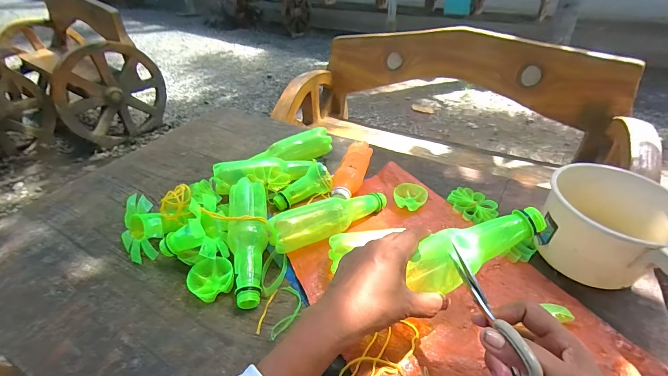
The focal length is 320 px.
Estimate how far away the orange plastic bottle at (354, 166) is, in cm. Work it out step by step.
Edge pixels: (367, 143), (338, 197)
Real span ≈ 11.2 cm
Span in pixels = √((367 - 338)² + (197 - 143)²) = 61 px
Distance = focal length × real span / span in pixels = 320 × 11.2 / 61 = 58.8 cm
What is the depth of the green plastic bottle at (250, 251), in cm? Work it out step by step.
Edge pixels: (249, 179), (241, 309)
Real span ≈ 18.5 cm
Span in pixels = √((249 - 241)² + (309 - 179)²) = 130 px
Distance = focal length × real span / span in pixels = 320 × 18.5 / 130 = 45.5 cm
